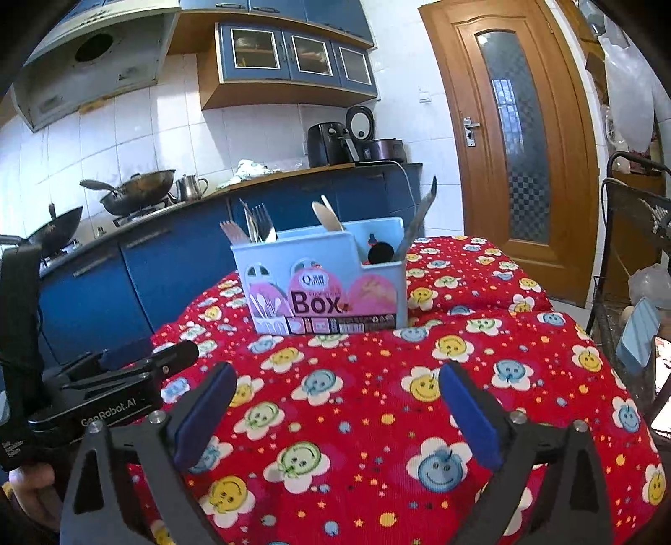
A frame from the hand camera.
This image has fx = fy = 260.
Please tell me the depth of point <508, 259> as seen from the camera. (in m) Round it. 0.37
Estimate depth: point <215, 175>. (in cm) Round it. 113
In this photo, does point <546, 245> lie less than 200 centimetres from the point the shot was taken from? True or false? true
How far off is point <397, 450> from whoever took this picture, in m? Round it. 0.14
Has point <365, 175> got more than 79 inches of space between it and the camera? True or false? false
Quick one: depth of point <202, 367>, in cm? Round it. 25
